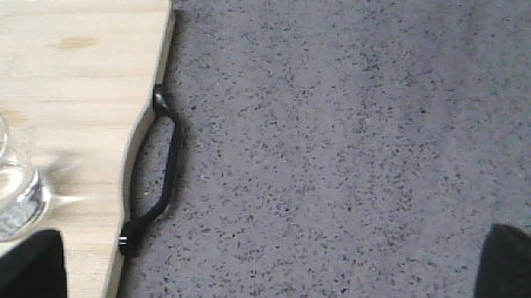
Q: How far should I advance the hand so its fingertips are level with the black handle?
A: Approx. 17.0 centimetres.
Q: what sideways move puts the gripper in line with the black handle?
A: Looks like 7.9 centimetres left.
